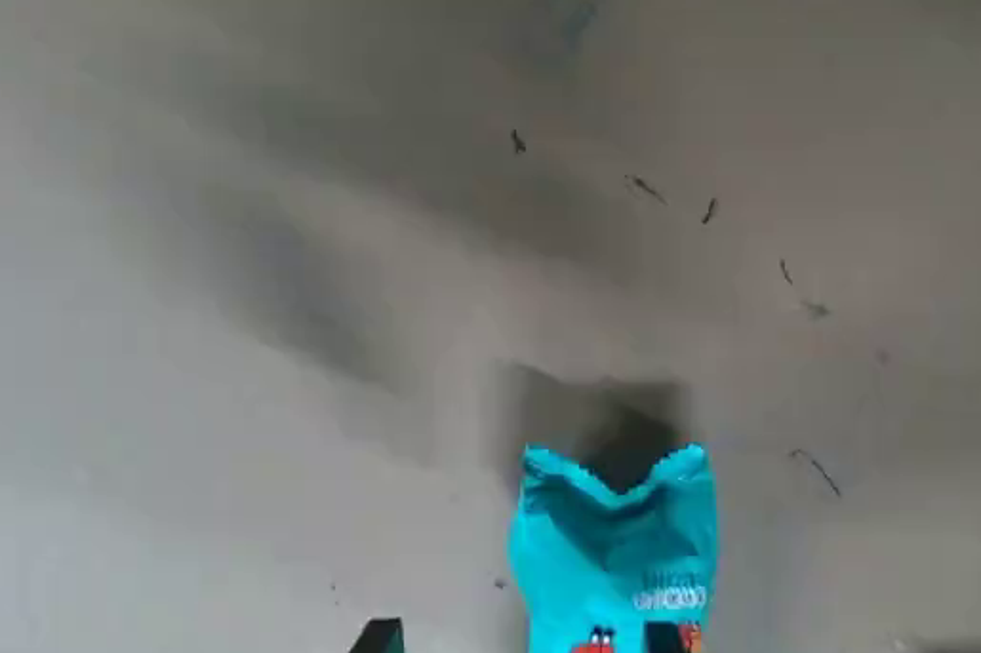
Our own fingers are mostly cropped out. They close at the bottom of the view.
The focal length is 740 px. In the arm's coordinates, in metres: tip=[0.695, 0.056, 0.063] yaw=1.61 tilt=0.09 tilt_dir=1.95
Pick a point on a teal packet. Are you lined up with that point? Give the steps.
Teal packet: pixel (608, 560)
Going straight down, the gripper lands at: (523, 609)
Gap right in the picture ≈ 0.020 m
Gap up in the picture ≈ 0.012 m
Picture right, in the arm's axes = (cos(yaw), sin(yaw)) = (cos(1.61), sin(1.61)) = (-0.039, 0.999)
Picture up, in the arm's axes = (-sin(yaw), cos(yaw)) = (-0.999, -0.039)
Move = gap right × picture right + gap up × picture up = 0.020 × (-0.039, 0.999) + 0.012 × (-0.999, -0.039) = (-0.013, 0.020) m
Goal = tip + move = (0.695, 0.056) + (-0.013, 0.020) = (0.682, 0.076) m
Distance to move = √((-0.013)² + 0.020²) = 0.024 m
Lined up (within 0.02 m)? 0.024 ≥ 0.02, so no
